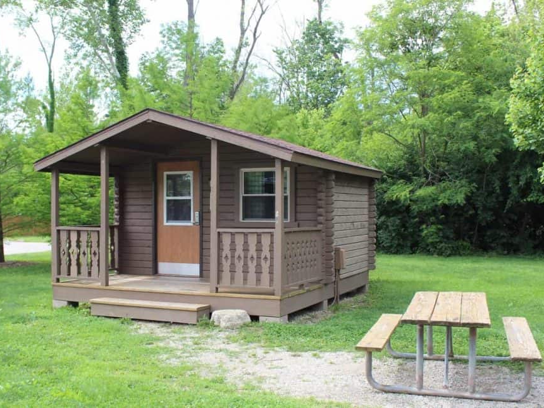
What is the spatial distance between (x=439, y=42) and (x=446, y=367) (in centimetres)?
1585

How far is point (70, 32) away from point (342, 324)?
22.2m

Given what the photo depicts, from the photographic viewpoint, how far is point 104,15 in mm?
23922

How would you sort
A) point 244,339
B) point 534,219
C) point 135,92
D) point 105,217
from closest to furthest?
point 244,339
point 105,217
point 135,92
point 534,219

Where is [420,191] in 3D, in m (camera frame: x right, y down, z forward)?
(4.74, -0.38, 18.13)

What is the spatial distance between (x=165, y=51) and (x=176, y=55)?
681mm

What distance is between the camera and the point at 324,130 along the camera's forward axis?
68.4 feet

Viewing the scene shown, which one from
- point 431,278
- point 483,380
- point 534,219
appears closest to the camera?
point 483,380

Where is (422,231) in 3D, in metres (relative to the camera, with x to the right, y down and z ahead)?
(5.09, 0.92, 19.14)

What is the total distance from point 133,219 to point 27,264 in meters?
7.20

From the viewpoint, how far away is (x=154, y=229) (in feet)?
33.2

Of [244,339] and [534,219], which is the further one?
[534,219]

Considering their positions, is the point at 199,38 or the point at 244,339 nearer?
the point at 244,339

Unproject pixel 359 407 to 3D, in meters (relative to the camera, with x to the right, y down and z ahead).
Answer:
(0.67, 1.57, 4.36)

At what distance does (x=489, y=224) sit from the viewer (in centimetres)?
1923

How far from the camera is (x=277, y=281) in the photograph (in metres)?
7.52

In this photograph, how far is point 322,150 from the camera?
2048 cm

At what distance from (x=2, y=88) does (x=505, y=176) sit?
15.5m

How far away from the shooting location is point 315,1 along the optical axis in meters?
32.3

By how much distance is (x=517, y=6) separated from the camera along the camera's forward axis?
2444 cm

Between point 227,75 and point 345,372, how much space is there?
43.4 feet

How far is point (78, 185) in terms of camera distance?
14008 millimetres

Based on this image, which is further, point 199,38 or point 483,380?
point 199,38
